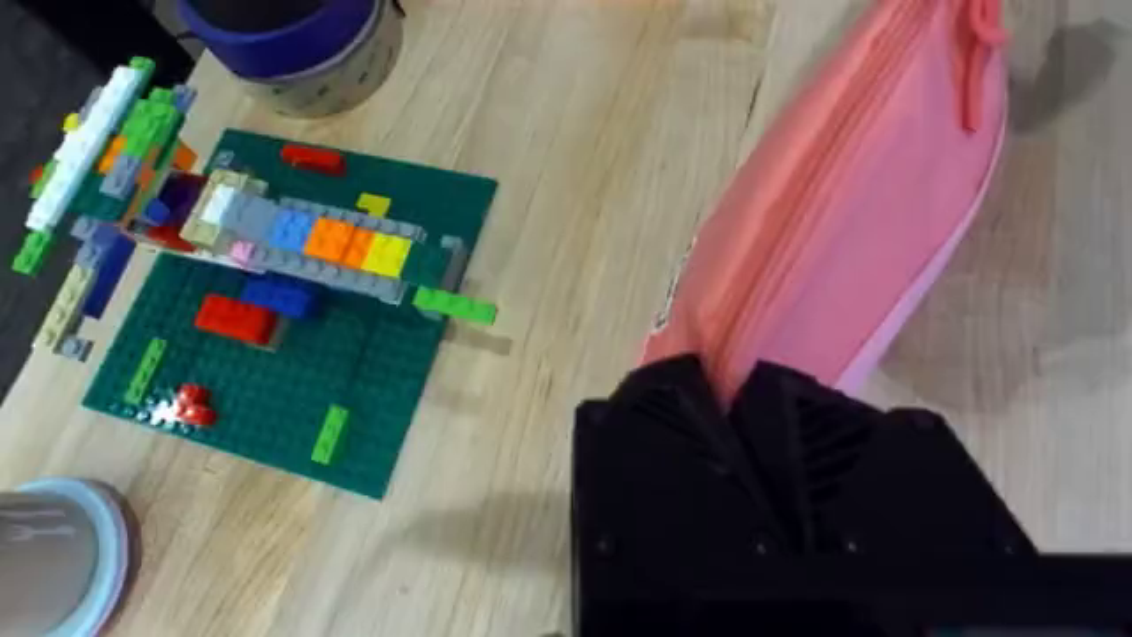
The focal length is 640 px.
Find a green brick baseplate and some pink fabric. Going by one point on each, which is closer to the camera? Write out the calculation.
Green brick baseplate: pixel (437, 301), depth ≈ 24.2 cm
Pink fabric: pixel (807, 200), depth ≈ 19.5 cm
Depths: 19.5 < 24.2
Closer to the camera: pink fabric
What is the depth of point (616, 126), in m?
0.324
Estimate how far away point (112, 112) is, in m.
0.232
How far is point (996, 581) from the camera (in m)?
0.096
